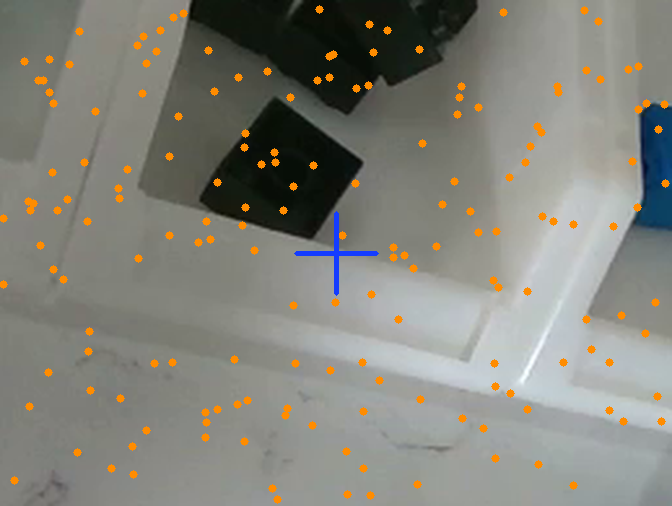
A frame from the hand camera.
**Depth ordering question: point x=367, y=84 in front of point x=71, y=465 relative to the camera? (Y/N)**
N

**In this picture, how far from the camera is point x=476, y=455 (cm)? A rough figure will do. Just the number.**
30

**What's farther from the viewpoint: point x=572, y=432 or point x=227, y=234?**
point x=572, y=432

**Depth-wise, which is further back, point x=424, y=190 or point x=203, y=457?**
point x=424, y=190

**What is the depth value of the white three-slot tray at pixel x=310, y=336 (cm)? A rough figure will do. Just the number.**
26

